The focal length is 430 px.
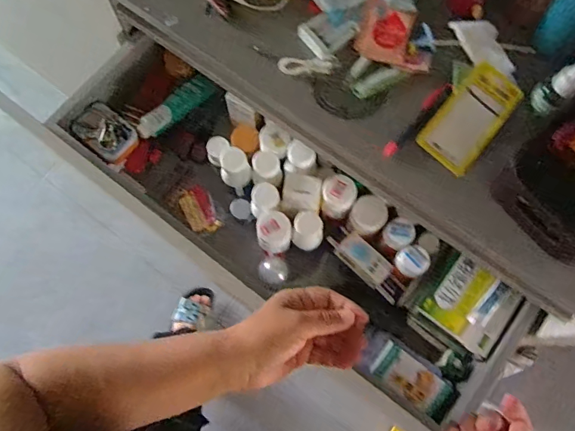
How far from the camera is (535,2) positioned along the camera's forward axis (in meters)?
0.528

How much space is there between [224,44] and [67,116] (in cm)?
30.1

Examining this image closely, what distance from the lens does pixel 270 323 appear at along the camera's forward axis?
36.9cm

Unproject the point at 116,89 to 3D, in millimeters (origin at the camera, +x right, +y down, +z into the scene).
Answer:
(-296, -217, 738)

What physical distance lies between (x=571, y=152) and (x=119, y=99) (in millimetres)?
676

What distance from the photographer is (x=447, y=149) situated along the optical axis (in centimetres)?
51.7

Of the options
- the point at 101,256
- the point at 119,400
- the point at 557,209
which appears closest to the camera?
the point at 119,400

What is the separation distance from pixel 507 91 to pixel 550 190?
13.5 centimetres

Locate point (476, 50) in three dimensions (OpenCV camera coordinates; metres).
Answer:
(0.231, -0.201, 0.540)

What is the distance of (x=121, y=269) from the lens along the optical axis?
1556 millimetres

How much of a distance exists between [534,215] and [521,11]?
256mm

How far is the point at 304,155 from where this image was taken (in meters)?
0.641

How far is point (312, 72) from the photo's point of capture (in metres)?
0.544

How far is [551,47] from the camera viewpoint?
53.5 cm

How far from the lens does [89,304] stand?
152.7 cm

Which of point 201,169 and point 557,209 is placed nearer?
point 557,209

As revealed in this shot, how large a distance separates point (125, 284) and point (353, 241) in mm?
1162

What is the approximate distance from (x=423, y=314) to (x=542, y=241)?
0.628ft

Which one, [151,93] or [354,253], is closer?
[354,253]

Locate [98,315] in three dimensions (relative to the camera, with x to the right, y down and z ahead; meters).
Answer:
(-0.687, 0.365, 1.528)

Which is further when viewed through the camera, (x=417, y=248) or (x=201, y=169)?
(x=201, y=169)

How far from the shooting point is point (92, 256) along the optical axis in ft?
5.068

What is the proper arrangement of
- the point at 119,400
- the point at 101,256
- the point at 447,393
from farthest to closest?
the point at 101,256 → the point at 447,393 → the point at 119,400
